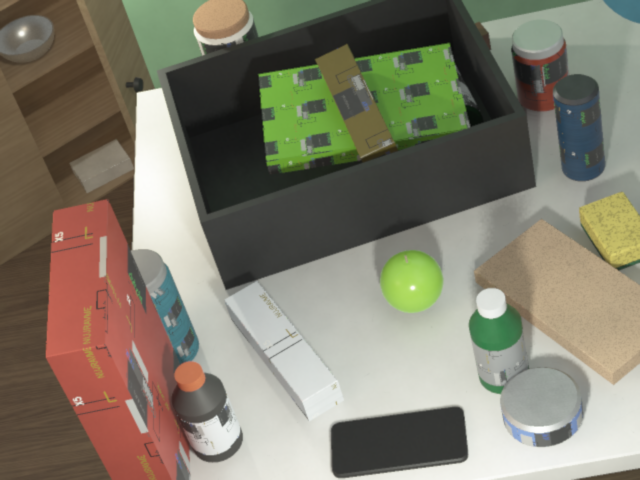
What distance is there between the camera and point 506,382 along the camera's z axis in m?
1.574

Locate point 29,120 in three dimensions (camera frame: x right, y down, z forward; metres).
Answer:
(-0.606, -0.249, 3.051)

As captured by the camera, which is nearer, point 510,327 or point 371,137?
point 510,327

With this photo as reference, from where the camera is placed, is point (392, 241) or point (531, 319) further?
point (392, 241)

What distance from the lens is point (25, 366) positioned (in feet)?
9.283

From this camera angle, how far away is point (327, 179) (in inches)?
66.89

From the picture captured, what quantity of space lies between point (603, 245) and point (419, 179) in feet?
0.752

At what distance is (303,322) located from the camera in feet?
5.635

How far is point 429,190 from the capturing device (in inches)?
68.86

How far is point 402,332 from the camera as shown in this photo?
66.03 inches

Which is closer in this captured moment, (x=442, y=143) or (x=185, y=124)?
(x=442, y=143)

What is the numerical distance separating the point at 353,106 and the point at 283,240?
18.2cm

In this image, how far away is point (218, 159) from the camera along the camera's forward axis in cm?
193.7

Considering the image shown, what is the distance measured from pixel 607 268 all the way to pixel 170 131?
2.162ft

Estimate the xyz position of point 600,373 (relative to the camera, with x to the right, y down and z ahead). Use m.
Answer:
(0.302, 0.144, 1.577)

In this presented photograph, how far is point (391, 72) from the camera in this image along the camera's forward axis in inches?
72.16

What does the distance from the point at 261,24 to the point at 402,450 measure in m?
0.857
